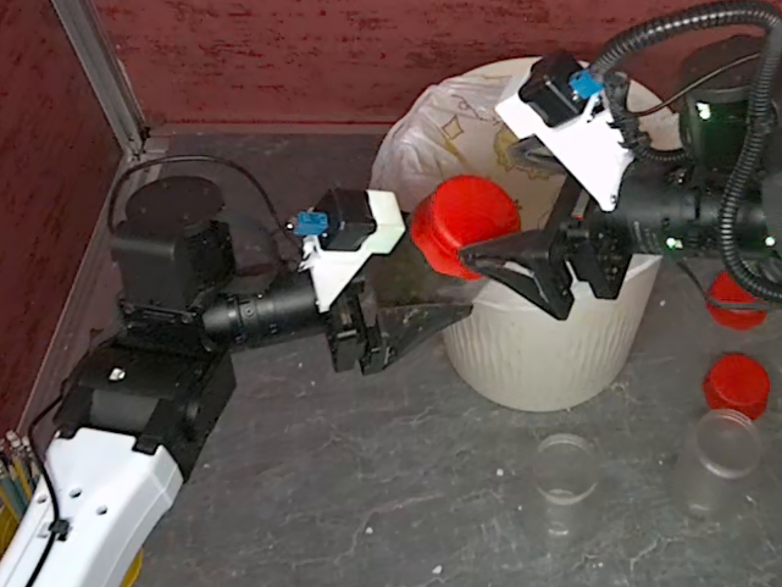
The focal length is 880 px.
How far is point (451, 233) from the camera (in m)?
0.57
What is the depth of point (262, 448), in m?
0.94
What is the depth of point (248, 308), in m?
0.58
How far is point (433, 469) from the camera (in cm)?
92.5
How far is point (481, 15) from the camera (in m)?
1.12
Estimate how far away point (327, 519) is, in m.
0.89
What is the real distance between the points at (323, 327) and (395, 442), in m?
0.38
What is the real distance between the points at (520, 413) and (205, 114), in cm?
64.9
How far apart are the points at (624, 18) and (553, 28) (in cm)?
9.0
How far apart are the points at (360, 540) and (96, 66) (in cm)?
70.7
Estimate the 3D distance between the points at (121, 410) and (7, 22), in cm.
66.0
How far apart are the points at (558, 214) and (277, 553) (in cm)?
54.7
